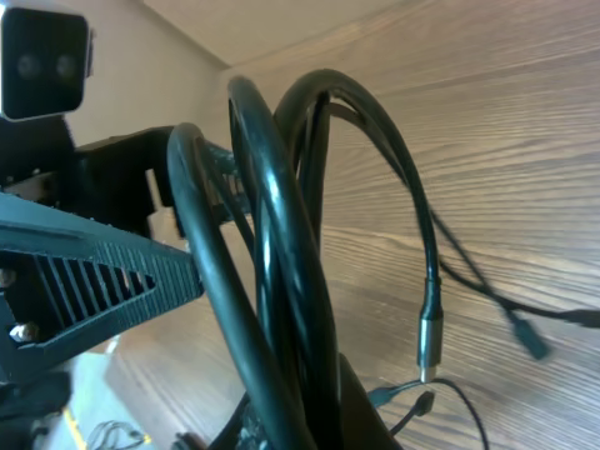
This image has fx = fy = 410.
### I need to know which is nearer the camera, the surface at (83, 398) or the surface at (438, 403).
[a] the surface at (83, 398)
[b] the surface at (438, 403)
[b]

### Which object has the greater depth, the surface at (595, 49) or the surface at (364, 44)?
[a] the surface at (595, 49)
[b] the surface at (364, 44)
[b]

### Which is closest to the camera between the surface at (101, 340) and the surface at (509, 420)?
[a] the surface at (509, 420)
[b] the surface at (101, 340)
[b]

